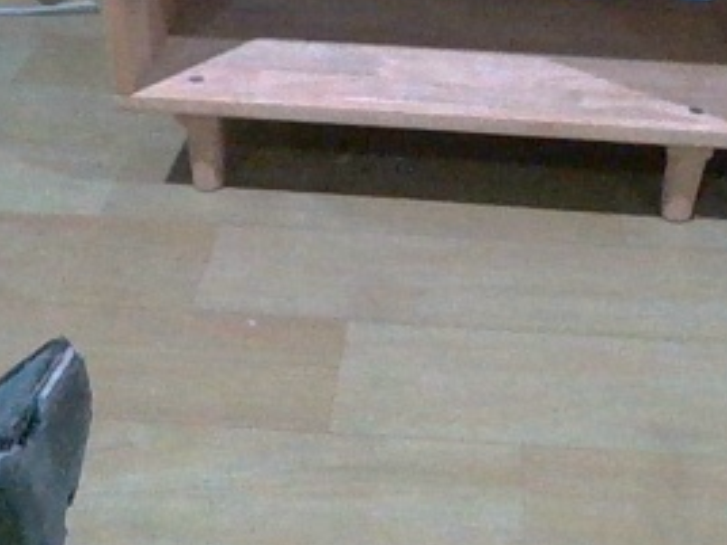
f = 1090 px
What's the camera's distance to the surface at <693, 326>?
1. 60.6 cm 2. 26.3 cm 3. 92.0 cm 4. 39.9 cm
3
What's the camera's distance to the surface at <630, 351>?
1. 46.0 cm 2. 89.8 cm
2
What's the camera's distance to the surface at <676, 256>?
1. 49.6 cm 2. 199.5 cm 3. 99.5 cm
3
